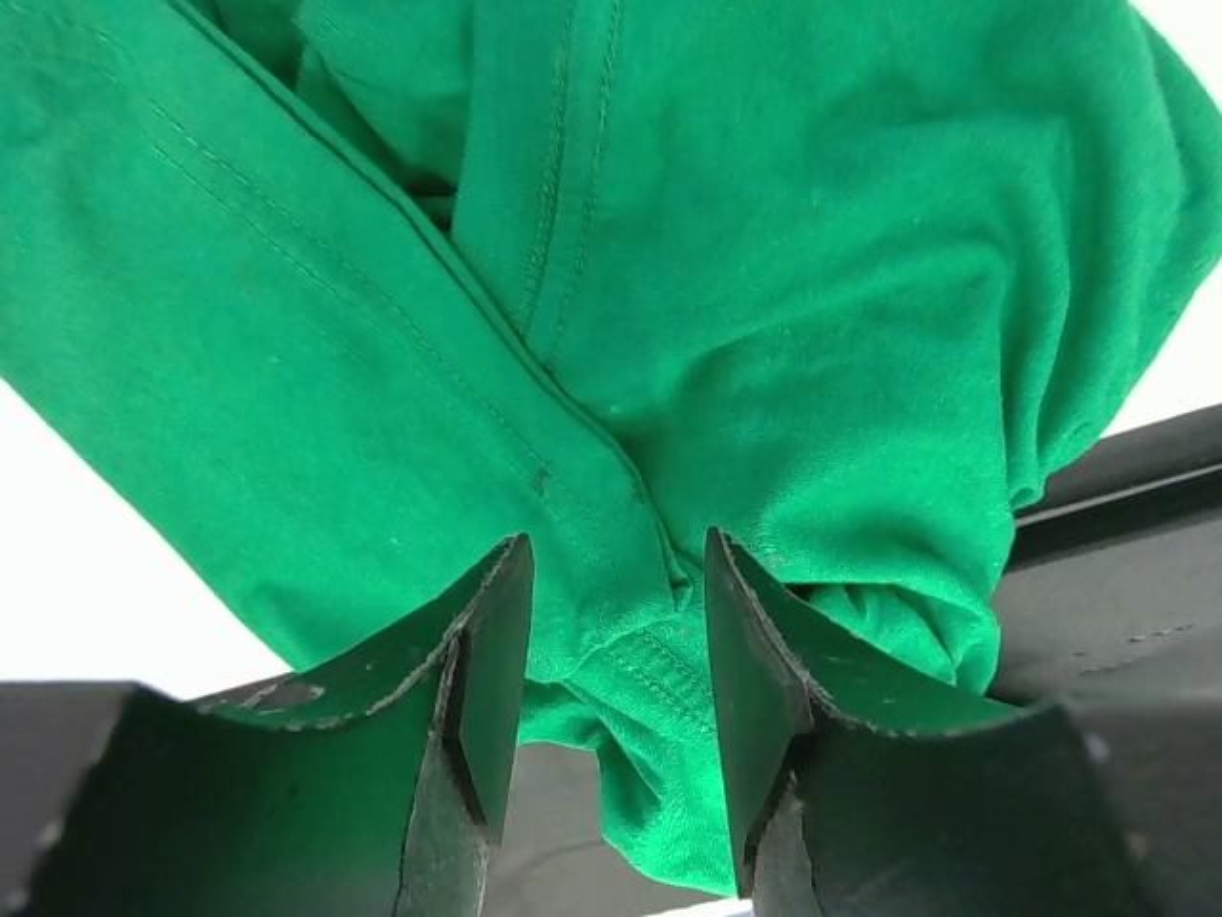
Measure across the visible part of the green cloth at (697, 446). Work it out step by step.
Real size ≈ 22.6 cm
Opposite edges: (73, 446), (1087, 446)
Size in pixels = 1087 - 73 = 1014 px
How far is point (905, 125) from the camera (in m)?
0.126
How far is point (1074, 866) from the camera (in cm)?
3.0
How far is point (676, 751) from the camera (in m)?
0.191
